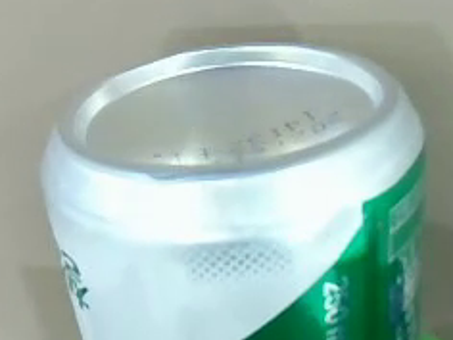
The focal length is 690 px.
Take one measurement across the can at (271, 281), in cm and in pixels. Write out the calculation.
Actual span ≈ 4.9 cm
Endpoints: (67, 288), (416, 277)
Apparent span = sqrt((416 - 67)^2 + (288 - 277)^2) = 349 px
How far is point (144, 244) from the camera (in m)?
0.081
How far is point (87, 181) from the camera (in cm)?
8.5
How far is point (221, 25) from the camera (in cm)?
11.9
